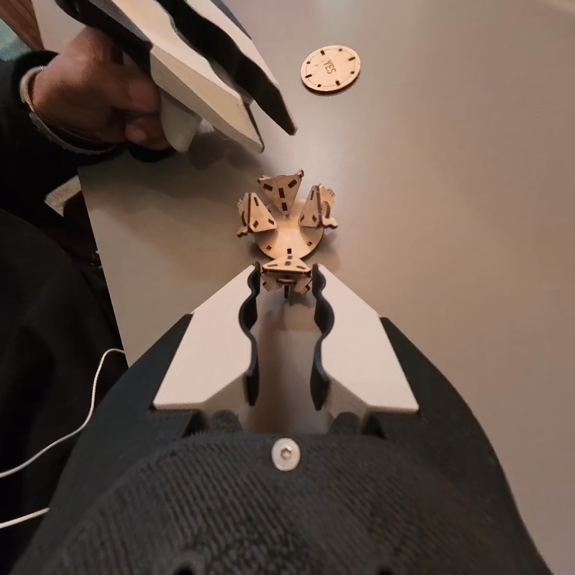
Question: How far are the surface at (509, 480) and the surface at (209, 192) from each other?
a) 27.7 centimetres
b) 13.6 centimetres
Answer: a)

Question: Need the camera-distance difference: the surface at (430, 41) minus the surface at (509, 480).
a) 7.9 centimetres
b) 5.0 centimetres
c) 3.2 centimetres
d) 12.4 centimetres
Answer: a)

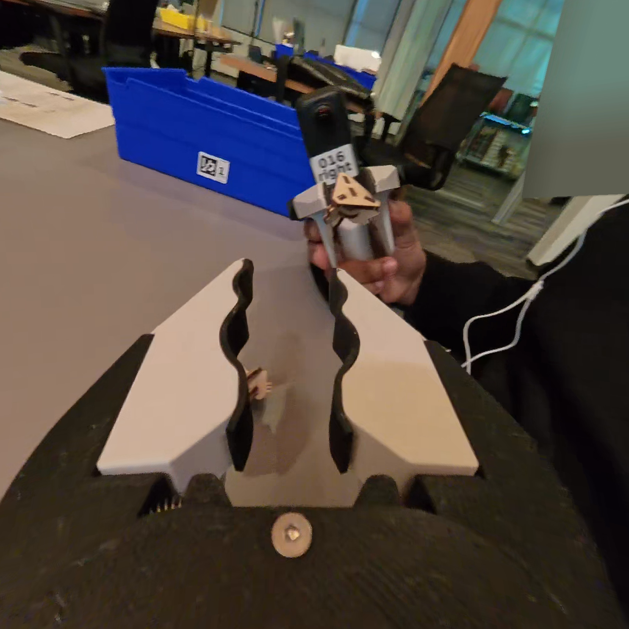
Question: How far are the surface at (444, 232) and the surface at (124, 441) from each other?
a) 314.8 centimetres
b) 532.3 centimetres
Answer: a)

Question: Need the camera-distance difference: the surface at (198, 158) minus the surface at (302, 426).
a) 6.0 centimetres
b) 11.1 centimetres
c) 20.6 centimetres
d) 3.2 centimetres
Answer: c)

